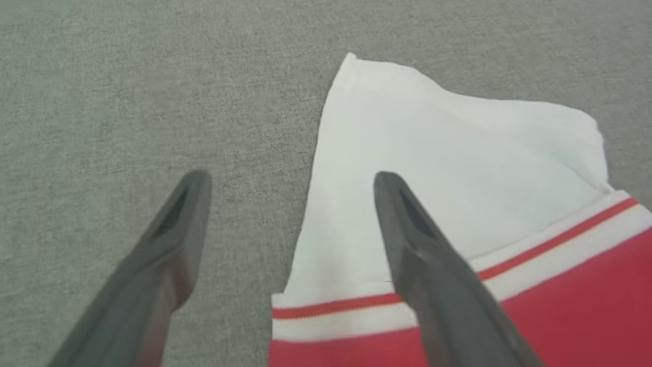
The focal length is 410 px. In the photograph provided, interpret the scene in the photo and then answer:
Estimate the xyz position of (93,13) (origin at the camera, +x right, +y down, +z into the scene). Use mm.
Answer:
(-123, -90, 199)

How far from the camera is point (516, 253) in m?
0.172

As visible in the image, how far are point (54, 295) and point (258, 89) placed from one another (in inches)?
4.77

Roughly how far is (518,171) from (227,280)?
13.5 centimetres

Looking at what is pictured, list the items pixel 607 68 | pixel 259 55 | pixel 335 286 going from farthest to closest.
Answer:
pixel 607 68 > pixel 259 55 > pixel 335 286

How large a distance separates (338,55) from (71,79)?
0.132 metres

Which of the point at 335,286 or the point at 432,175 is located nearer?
the point at 335,286

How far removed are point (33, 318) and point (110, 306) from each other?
0.097 metres

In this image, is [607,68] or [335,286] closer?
[335,286]

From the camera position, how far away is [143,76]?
184 mm

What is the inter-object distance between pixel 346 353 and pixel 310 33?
0.516 ft

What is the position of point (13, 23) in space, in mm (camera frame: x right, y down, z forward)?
(-162, -84, 189)

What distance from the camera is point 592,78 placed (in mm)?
238

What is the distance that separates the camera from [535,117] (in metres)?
0.208

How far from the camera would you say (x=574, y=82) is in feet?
0.766

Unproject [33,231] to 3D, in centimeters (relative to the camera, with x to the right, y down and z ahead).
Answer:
(-11.2, 1.9, 14.3)

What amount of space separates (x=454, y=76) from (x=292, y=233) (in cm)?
12.4

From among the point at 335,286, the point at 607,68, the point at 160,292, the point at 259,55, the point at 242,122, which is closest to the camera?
the point at 160,292

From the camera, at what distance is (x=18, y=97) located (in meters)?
0.167

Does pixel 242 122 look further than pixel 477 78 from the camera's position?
No

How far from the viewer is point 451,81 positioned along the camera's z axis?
0.711 feet

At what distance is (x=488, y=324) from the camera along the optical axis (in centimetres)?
7.4

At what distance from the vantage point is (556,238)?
0.177 metres
